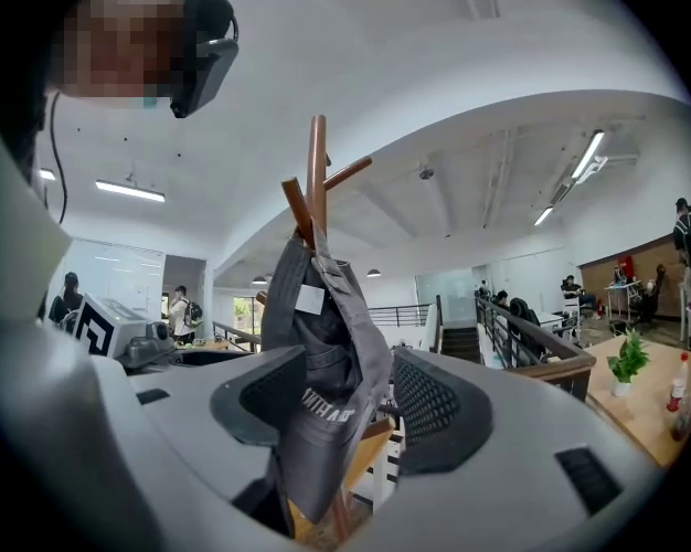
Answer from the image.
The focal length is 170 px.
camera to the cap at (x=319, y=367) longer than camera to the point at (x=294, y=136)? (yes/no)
No.
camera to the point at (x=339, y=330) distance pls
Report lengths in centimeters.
18.1 centimeters.
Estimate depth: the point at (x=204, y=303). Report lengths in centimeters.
275.6 centimeters.
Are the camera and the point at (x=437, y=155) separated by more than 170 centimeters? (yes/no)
Yes.
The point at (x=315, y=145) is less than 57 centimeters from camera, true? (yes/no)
Yes.
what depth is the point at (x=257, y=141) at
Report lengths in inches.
74.3 inches.
